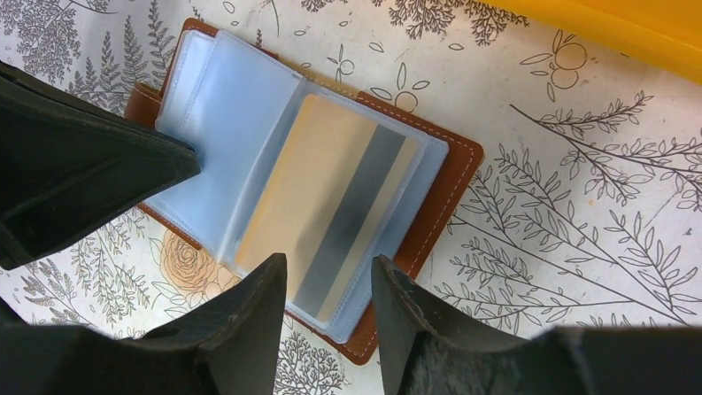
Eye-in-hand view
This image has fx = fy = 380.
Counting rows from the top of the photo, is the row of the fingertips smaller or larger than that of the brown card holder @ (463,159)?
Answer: The row number is larger for the fingertips.
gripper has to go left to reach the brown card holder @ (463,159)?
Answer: no
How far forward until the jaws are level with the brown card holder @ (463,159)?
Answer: Estimated 3.2 centimetres.
